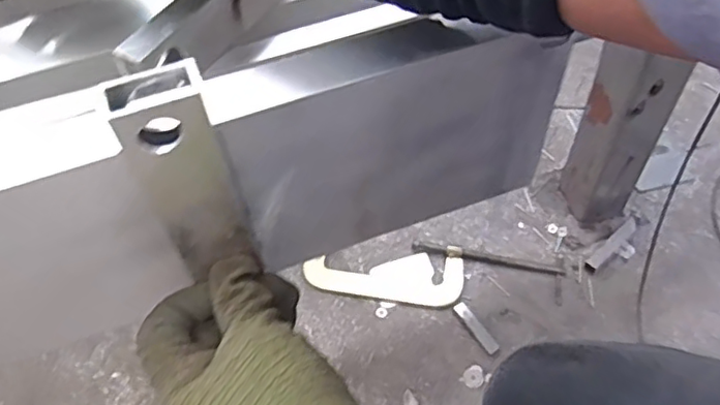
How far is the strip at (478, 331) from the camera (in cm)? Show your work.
Edges: (456, 304), (496, 352)
True size ≈ 9.1 cm
Size in pixels = √((496 − 456)² + (352 − 304)²) = 62 px
Focal length ≈ 640 px
Distance from the camera = focal length × true size ÷ size in pixels = 640 × 9.1 ÷ 62 = 93.9 cm
